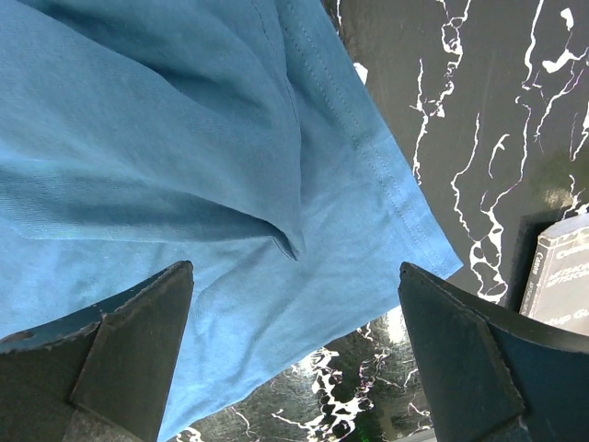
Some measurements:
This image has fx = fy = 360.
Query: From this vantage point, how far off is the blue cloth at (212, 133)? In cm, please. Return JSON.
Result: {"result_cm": 13.6}
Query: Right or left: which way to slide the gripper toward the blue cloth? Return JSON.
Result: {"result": "left"}
